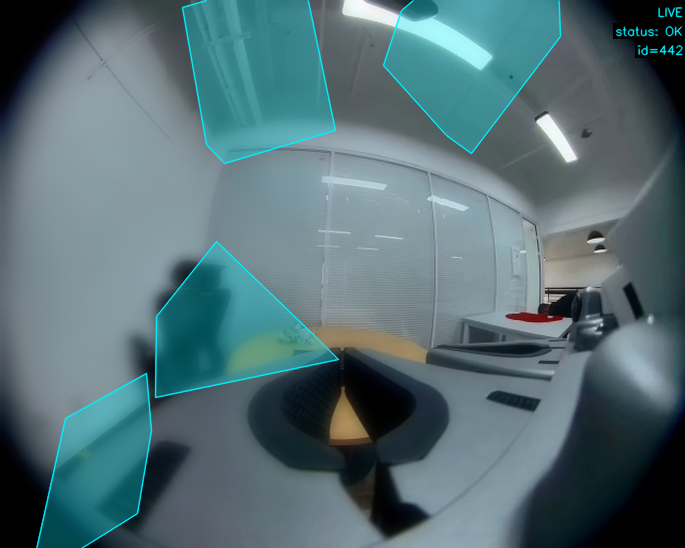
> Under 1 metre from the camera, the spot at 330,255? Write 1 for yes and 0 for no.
0
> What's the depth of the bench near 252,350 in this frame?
0.66 metres
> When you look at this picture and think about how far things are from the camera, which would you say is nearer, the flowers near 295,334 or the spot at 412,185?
the flowers near 295,334
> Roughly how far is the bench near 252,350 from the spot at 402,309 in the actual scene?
1.20 metres
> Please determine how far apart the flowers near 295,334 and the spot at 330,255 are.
0.69 metres
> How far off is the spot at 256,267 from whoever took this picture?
1.21 metres
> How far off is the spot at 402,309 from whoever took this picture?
1.37 metres
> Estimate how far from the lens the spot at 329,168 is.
1.34 metres
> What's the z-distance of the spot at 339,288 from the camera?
1.30 metres
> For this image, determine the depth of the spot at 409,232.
1.42 metres
